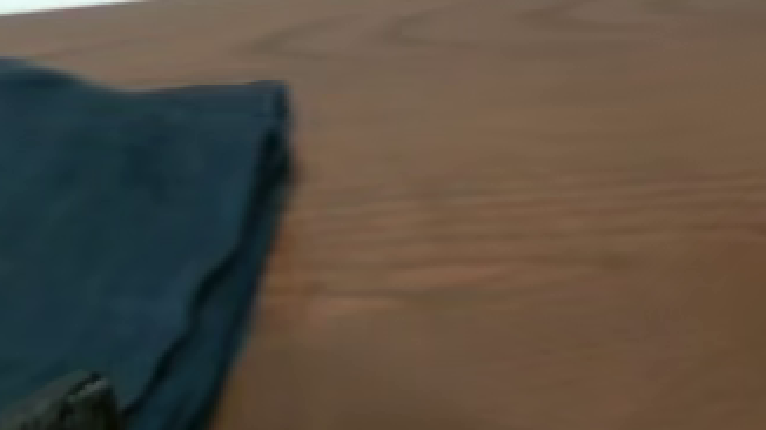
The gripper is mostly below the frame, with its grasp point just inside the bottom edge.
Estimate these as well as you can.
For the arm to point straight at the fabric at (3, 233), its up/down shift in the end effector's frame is 0.105 m down.
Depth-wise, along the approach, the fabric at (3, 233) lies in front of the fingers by 0.201 m.
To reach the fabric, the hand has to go left.
